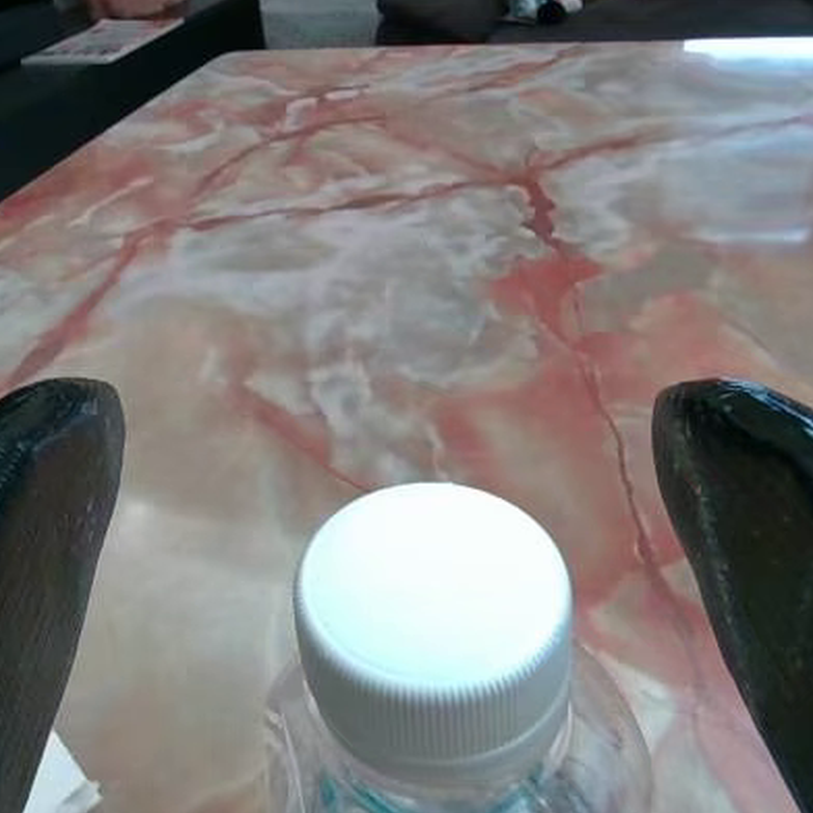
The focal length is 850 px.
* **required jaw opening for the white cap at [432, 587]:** 0.03 meters
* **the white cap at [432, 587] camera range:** 0.09 meters
